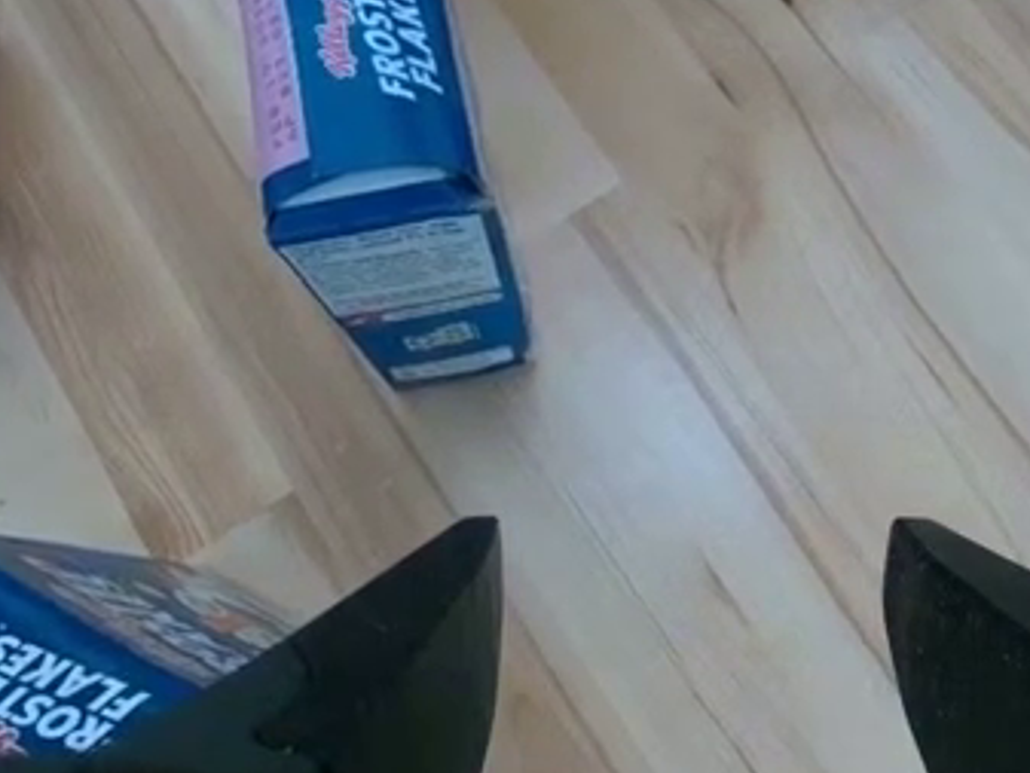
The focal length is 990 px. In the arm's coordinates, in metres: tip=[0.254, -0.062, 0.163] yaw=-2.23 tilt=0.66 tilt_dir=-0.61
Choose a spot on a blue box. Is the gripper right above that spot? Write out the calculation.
Blue box: pixel (19, 646)
Spot straight below the gripper: (668, 644)
Offset right in the picture ≈ -0.104 m
Offset up in the picture ≈ -0.007 m
Picture right, in the arm's axes = (cos(yaw), sin(yaw)) = (cos(-2.23), sin(-2.23)) = (-0.612, -0.790)
Picture up, in the arm's axes = (-sin(yaw), cos(yaw)) = (0.790, -0.612)
Move = offset right * picture right + offset up * picture up = -0.104 * (-0.612, -0.790) + (-0.007) * (0.790, -0.612) = (0.058, 0.086) m
New position = tip + move = (0.254, -0.062) + (0.058, 0.086) = (0.312, 0.024) m
Distance to move = sqrt(0.058^2 + 0.086^2) = 0.104 m
Lined up (within 0.02 m)? 0.104 >= 0.02, so no
